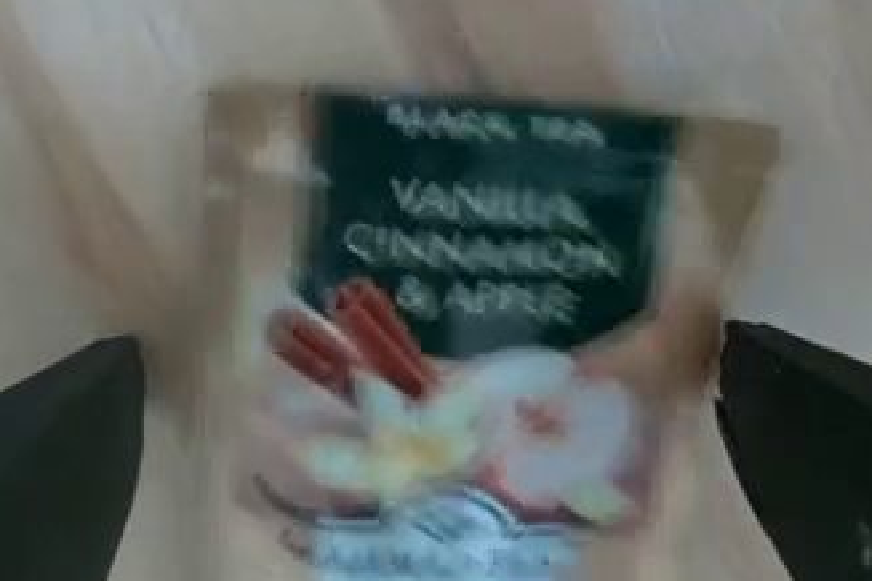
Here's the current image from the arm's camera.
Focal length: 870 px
the white-green tea sachet at (470,353) range from camera: 10 cm
